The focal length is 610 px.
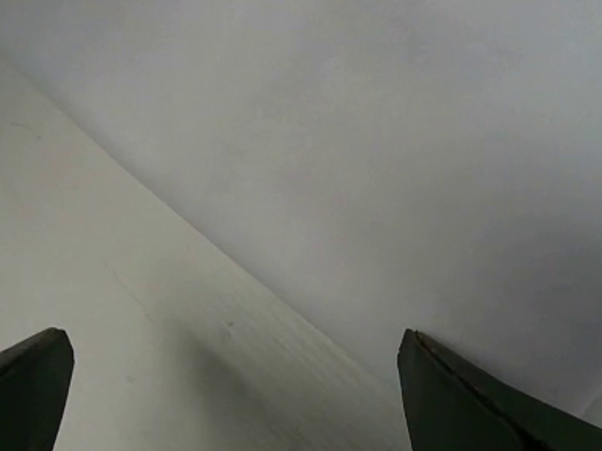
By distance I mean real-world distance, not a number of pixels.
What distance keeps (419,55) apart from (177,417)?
0.134m

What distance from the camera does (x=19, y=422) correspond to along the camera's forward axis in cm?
11.2

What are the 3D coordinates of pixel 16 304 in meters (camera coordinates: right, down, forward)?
(-0.111, 0.030, 0.229)

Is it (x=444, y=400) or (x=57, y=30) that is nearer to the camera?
(x=444, y=400)

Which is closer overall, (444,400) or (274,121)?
(444,400)

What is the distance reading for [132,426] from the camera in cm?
20.7

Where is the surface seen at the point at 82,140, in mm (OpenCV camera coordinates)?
(-76, -30, 212)

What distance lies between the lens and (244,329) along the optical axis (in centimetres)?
18.7

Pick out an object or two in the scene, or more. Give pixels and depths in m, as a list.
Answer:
- flat shirt (416, 96): 0.164 m

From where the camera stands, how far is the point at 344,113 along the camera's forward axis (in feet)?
0.565

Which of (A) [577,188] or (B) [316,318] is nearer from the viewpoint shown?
(A) [577,188]

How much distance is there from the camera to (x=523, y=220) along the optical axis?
154 millimetres

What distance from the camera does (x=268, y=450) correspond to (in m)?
0.185

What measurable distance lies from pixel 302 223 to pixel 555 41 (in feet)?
0.255

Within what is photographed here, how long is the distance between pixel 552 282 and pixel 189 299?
0.350ft

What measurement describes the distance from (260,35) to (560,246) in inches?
3.95

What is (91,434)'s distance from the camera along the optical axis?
0.215m

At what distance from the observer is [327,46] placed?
17.4cm
